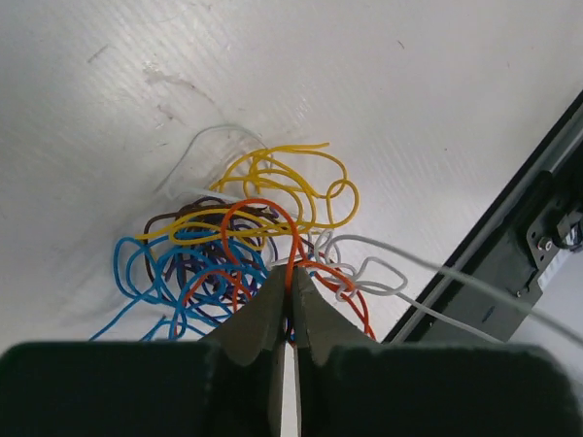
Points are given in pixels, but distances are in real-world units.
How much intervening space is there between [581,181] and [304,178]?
0.982 feet

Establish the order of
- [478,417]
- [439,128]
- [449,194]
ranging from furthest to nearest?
[449,194] > [439,128] > [478,417]

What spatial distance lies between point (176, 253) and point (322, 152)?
3.83 inches

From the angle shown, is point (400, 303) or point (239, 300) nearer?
point (239, 300)

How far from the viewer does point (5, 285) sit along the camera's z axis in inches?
6.29

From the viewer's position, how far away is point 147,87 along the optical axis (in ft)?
0.54

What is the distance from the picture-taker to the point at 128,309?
0.19 metres

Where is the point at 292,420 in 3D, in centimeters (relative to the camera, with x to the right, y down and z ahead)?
(0.1, 15.0, 27.8)

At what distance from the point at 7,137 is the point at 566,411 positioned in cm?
18.2

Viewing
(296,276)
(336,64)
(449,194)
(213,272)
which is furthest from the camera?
(449,194)

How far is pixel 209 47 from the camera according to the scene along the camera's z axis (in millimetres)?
173

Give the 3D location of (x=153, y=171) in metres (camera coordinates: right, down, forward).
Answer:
(-0.064, -0.022, 0.177)

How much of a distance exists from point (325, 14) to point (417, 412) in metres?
0.21

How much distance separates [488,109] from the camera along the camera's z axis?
0.28 metres

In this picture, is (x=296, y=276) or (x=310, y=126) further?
(x=310, y=126)

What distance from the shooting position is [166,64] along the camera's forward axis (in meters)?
0.17

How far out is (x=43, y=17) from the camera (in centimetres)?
14.2

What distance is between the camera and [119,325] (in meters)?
0.19

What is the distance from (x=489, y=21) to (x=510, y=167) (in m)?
0.12

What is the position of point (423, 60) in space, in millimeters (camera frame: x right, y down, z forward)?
(82, -98, 238)

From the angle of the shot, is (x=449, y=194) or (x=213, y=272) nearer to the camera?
(x=213, y=272)

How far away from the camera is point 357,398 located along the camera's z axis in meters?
0.03

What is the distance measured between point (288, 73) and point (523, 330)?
0.39 meters
